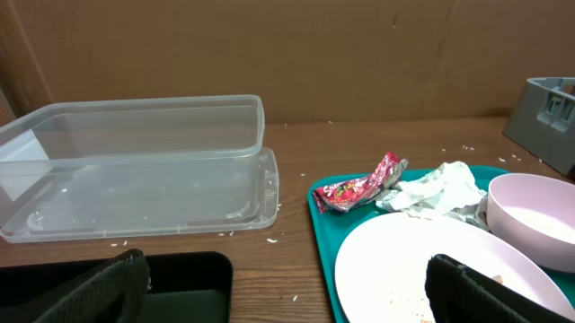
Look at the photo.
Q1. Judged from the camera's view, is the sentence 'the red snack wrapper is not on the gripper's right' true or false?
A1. False.

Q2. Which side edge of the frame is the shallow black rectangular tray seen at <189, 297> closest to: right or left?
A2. Left.

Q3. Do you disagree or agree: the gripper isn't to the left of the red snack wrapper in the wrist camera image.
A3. Disagree.

